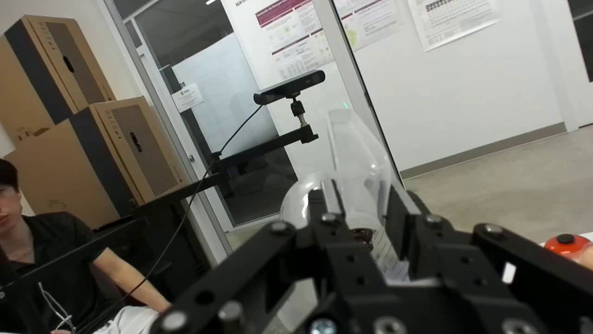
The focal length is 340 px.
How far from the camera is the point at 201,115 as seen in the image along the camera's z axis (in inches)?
138.82

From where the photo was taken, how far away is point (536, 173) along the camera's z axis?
2450 millimetres

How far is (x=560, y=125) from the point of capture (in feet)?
9.192

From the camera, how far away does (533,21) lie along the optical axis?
2.643m

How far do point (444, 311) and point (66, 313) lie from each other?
1713 millimetres

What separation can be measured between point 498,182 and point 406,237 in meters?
2.836

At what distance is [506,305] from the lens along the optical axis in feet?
0.259

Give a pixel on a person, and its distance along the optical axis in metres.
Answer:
(55,246), 1.314 metres

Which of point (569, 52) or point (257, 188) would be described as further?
point (257, 188)

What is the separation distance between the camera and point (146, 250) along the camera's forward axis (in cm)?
205.9

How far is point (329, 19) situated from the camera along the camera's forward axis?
169.4 centimetres

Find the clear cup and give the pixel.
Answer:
[357, 157]

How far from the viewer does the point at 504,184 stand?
98.36 inches

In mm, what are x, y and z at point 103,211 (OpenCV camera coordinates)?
(-1215, 278, 2138)

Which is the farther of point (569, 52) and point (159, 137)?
point (569, 52)

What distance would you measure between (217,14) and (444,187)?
2566 mm

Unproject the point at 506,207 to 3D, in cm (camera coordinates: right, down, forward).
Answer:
(137.4, 26.4, 222.2)

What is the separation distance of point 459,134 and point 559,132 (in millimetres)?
759
